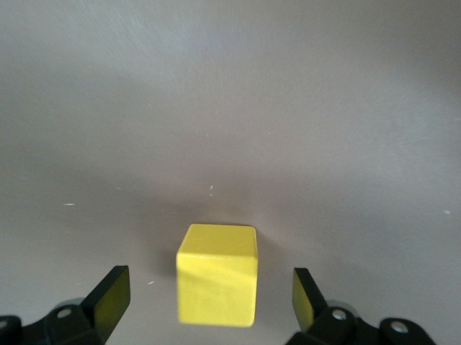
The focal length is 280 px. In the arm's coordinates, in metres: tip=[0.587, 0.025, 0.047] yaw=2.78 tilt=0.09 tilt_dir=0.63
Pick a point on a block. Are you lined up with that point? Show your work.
Block: pixel (217, 256)
Where the gripper would land: (214, 274)
Offset right in the image ≈ 0.002 m
Offset up in the image ≈ 0.011 m
Image right, in the arm's axes = (cos(yaw), sin(yaw)) = (cos(2.78), sin(2.78)) = (-0.935, 0.354)
Image up, in the arm's axes = (-sin(yaw), cos(yaw)) = (-0.354, -0.935)
Move = offset right × image right + offset up × image up = 0.002 × (-0.935, 0.354) + 0.011 × (-0.354, -0.935) = (-0.006, -0.010) m
Target = tip + move = (0.587, 0.025) + (-0.006, -0.010) = (0.581, 0.015) m
Distance to move = √((-0.006)² + (-0.010)²) = 0.012 m
Lined up (within 0.02 m)? 0.012 < 0.02, so yes
